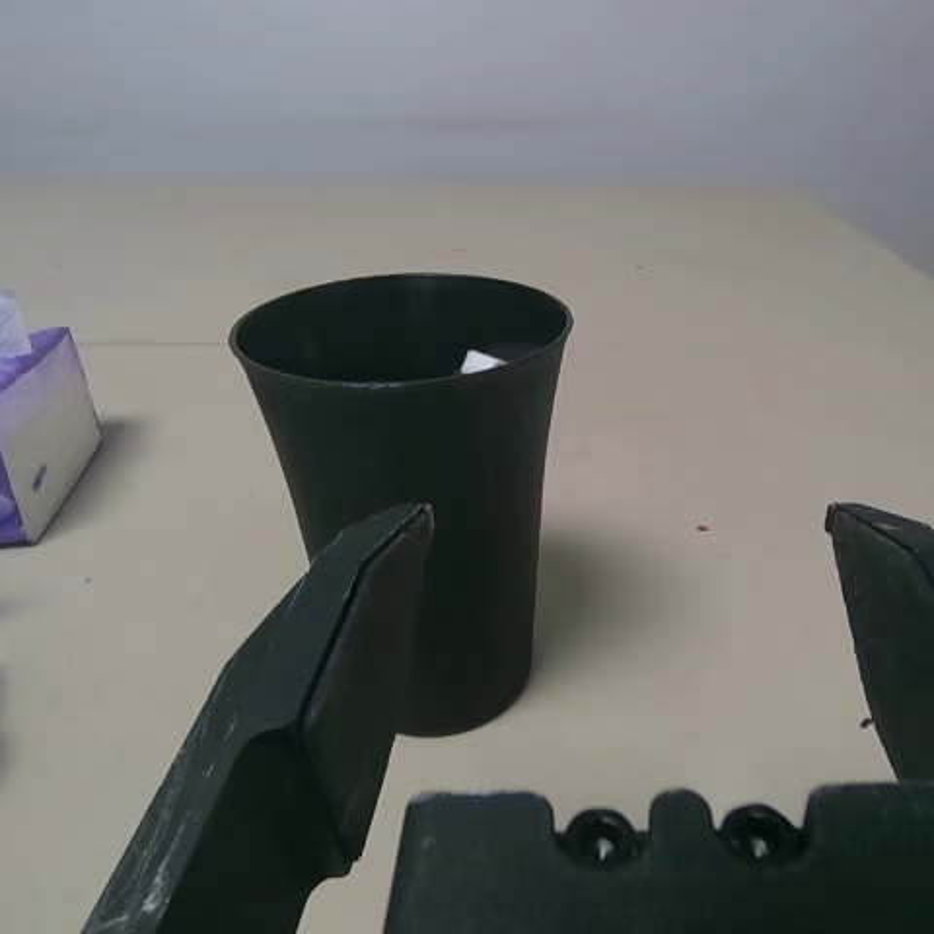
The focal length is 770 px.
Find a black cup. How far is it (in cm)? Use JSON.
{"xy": [376, 417], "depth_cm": 16.8}
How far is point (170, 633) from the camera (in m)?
0.260
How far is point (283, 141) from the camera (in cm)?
110.2
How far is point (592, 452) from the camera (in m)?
0.379
